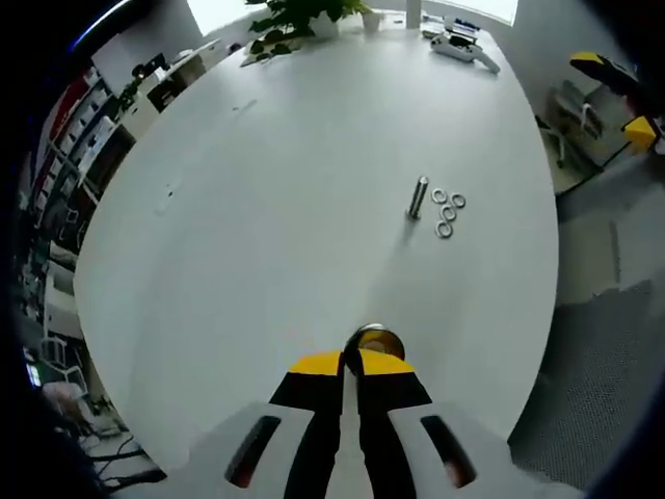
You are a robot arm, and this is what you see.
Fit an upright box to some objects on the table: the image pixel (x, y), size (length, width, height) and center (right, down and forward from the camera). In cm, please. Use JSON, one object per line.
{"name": "silver metal bolt", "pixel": [413, 212], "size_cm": [1.2, 1.1, 6.0], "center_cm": [7.8, -4.4, 19.1]}

